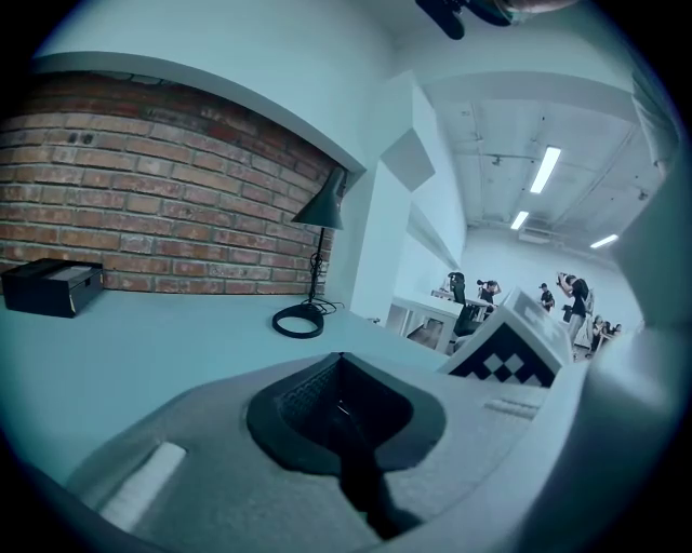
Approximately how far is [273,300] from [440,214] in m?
1.941

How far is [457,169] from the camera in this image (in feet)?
7.457

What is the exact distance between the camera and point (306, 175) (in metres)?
0.644

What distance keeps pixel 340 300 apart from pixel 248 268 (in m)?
0.439

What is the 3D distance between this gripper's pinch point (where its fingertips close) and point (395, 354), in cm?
35.4

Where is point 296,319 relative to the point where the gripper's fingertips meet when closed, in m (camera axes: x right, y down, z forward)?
(-0.152, 0.081, 0.371)

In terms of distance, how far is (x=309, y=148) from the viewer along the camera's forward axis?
2.010 ft

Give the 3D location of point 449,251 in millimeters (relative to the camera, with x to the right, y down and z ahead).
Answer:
(1774, -411, 2449)

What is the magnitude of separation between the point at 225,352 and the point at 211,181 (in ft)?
1.694

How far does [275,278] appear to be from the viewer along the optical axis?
65.4 centimetres

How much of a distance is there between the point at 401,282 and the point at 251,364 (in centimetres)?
159.1

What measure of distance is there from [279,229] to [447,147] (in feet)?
8.330

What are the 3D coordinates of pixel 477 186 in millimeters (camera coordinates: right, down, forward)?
(2775, -1859, 2573)

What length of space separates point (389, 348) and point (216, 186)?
2.429ft

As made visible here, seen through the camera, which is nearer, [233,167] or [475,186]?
[233,167]

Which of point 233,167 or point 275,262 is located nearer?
point 233,167

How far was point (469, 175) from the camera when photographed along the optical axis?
7.694 feet

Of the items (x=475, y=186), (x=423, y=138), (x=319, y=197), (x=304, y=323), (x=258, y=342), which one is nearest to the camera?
(x=258, y=342)

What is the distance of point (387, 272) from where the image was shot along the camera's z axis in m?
0.921

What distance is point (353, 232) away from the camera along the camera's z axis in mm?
758

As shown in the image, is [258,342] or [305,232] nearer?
[258,342]

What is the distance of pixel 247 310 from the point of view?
451mm

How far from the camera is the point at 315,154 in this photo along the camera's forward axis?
0.642 meters

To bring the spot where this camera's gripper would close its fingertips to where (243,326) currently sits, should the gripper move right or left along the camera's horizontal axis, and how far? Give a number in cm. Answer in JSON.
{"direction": "left", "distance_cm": 25.8}

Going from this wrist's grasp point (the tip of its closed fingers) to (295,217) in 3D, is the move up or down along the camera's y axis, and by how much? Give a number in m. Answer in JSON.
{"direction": "up", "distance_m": 0.196}

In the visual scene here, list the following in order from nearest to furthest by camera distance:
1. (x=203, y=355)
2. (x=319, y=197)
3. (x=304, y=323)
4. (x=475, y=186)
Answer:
1. (x=203, y=355)
2. (x=319, y=197)
3. (x=304, y=323)
4. (x=475, y=186)

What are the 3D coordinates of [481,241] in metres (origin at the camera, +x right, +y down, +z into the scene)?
(4.222, -1.047, 4.067)
